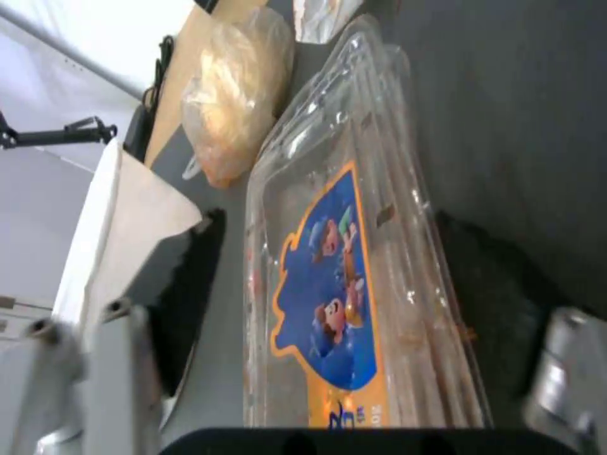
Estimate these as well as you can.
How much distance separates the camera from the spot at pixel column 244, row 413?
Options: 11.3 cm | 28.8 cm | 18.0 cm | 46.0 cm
18.0 cm
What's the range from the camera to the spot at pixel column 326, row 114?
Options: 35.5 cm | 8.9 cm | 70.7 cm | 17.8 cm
17.8 cm
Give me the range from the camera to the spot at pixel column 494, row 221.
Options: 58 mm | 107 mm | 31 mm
107 mm
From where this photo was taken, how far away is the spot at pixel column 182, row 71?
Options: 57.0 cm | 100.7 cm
57.0 cm
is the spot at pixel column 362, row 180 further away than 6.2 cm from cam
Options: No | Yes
Yes
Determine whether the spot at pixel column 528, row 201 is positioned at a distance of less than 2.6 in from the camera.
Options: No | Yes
No
